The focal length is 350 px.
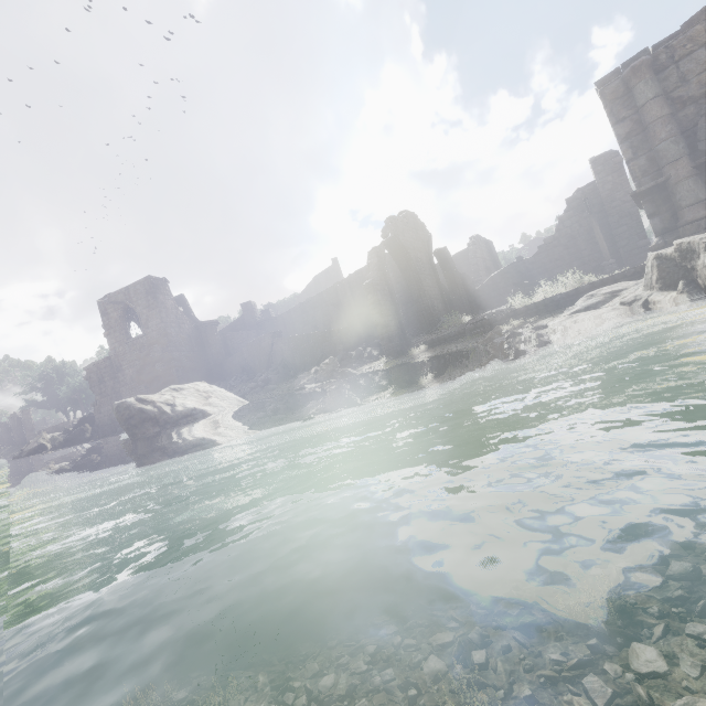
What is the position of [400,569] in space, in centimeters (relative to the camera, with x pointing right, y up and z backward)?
(45, -205, -334)

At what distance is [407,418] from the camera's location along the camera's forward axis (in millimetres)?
9438

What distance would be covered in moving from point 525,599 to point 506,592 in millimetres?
146

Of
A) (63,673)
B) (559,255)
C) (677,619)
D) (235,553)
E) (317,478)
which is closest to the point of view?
(677,619)

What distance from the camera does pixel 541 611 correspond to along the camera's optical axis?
2373 mm

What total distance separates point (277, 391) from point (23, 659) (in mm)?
16545

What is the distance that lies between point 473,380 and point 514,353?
1426 millimetres

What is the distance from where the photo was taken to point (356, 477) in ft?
22.0

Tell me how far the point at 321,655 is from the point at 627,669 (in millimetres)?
1907

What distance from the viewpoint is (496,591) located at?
267 centimetres

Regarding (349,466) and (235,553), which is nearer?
(235,553)

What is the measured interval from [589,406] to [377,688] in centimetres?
451

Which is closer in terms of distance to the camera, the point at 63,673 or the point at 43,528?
the point at 63,673

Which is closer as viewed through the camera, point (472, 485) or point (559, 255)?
point (472, 485)

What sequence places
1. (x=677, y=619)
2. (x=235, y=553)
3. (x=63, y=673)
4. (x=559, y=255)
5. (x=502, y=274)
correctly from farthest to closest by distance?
(x=502, y=274) > (x=559, y=255) > (x=235, y=553) > (x=63, y=673) > (x=677, y=619)

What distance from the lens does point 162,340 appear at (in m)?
28.2

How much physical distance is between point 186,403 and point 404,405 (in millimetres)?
8623

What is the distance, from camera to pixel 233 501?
7.91 meters

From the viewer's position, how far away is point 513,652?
2.14 meters

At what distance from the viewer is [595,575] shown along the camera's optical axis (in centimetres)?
253

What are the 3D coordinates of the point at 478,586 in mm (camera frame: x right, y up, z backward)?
(991, -1846, -2793)

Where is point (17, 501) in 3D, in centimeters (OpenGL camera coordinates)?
(-1011, -447, -1062)

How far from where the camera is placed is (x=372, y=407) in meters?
11.7
